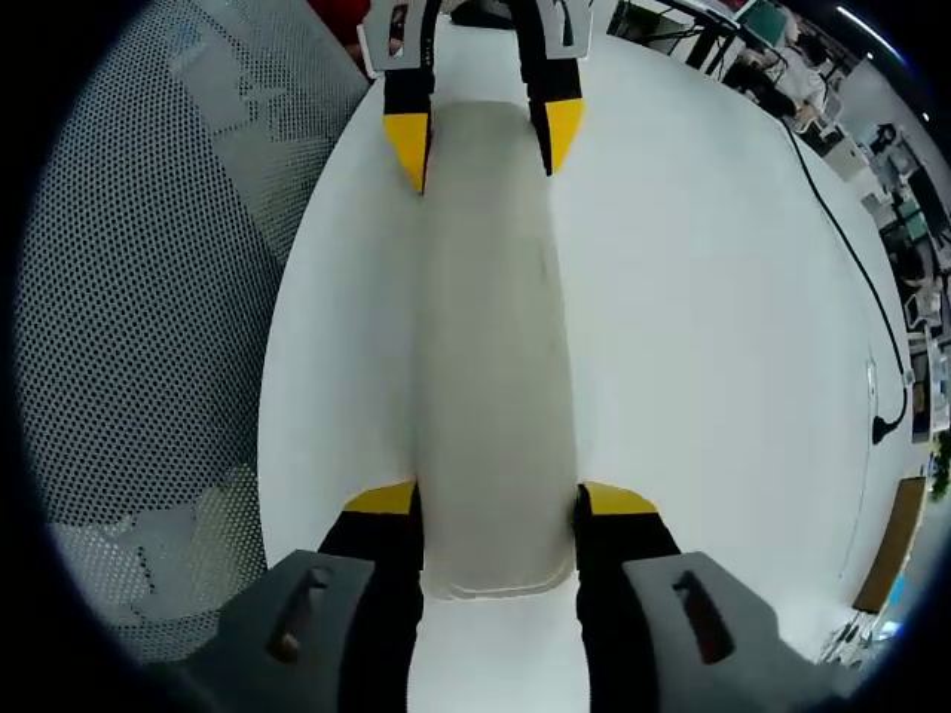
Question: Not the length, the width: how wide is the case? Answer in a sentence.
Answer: The width of the case is 54 mm.

